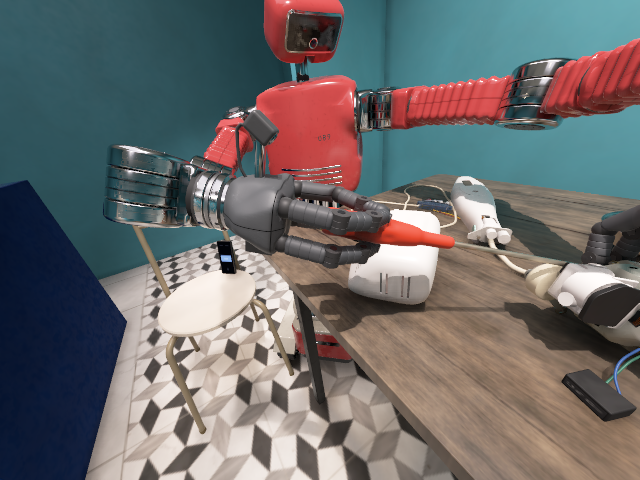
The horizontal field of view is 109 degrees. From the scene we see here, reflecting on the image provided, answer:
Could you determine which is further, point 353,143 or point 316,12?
point 353,143

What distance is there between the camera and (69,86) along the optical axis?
4.902 ft

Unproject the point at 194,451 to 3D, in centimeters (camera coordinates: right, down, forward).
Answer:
(-45.3, 76.3, 82.6)

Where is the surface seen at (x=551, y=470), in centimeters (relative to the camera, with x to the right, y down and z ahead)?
(18.0, 17.9, 17.8)

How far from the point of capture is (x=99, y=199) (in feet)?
5.781

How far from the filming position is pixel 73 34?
4.697ft

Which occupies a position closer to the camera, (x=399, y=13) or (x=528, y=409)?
(x=528, y=409)

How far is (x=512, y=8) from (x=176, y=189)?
4.088ft

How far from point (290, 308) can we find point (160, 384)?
677 millimetres

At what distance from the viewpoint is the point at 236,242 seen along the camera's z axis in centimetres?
228.8

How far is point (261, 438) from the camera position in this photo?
2.754 feet

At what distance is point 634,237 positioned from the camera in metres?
0.253

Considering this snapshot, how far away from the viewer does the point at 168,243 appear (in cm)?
212.3

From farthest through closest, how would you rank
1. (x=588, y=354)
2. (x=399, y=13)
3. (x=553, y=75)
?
(x=399, y=13)
(x=553, y=75)
(x=588, y=354)

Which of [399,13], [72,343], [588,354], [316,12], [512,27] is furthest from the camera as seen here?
[399,13]

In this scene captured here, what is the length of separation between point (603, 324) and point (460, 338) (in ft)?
0.410

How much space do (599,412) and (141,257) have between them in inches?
102.54

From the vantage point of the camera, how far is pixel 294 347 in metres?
1.041

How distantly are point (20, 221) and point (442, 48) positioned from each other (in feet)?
6.223

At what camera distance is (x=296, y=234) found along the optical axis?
59.3 centimetres

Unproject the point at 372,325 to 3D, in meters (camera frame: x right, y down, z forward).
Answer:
(0.072, 0.118, 0.316)

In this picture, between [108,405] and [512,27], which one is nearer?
[512,27]

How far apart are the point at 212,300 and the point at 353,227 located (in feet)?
2.699
